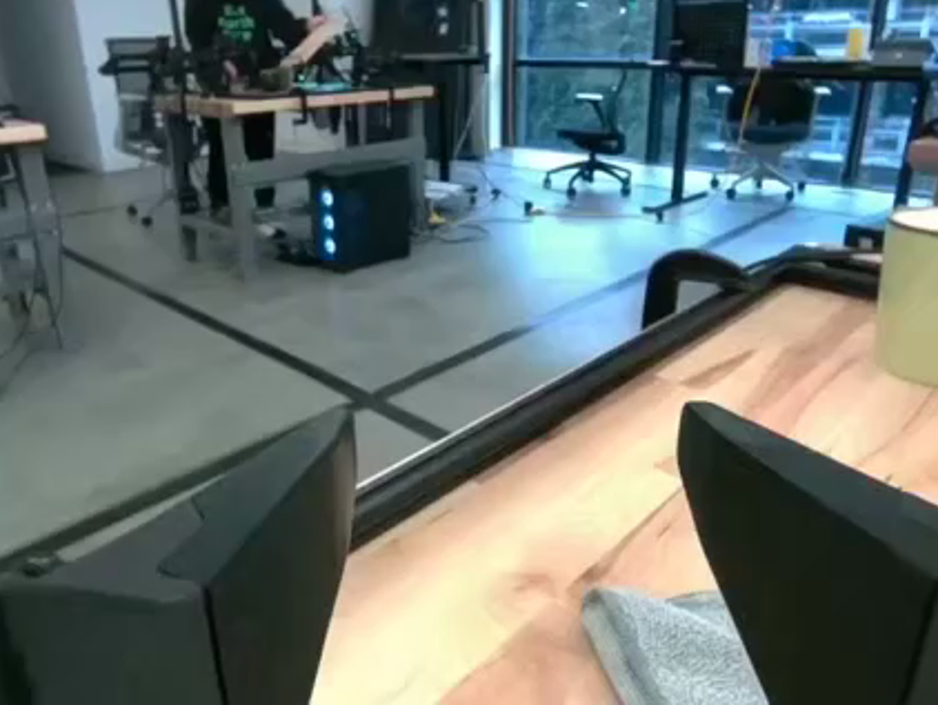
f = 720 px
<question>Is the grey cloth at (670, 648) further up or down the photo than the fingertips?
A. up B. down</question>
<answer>B</answer>
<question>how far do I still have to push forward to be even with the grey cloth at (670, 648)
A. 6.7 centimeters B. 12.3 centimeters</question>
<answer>B</answer>
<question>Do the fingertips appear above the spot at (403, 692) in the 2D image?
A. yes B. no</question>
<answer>A</answer>
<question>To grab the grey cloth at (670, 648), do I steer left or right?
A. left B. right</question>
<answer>B</answer>
